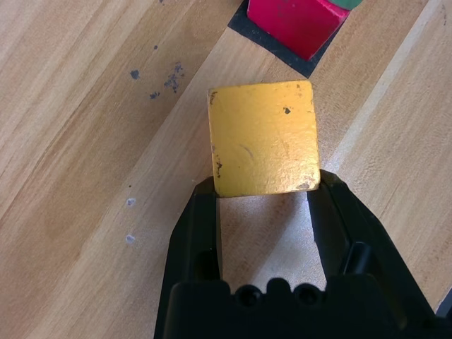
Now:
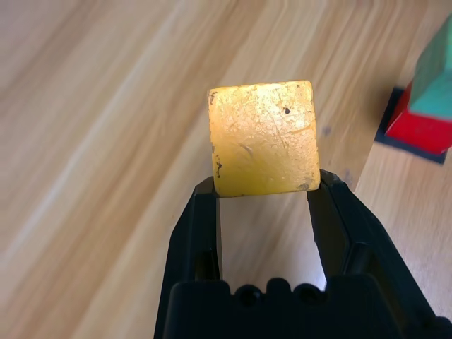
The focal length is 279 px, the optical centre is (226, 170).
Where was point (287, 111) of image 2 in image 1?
moved
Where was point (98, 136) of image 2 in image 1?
out of view
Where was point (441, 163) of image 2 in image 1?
[307, 75]
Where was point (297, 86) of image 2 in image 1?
moved
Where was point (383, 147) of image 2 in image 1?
[239, 36]
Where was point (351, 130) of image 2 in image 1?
out of view
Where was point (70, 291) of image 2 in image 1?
out of view
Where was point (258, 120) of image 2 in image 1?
moved
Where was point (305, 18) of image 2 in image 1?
out of view
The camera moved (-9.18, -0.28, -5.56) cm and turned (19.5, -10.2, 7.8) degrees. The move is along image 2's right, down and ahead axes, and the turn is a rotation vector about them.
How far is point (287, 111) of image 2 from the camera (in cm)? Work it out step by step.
In image 1: it moved, so can't triangulate
Depth by eye ~ 9.7 cm
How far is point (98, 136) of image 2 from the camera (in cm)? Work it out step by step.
In image 1: out of view, so can't triangulate
Depth by eye ~ 24.9 cm
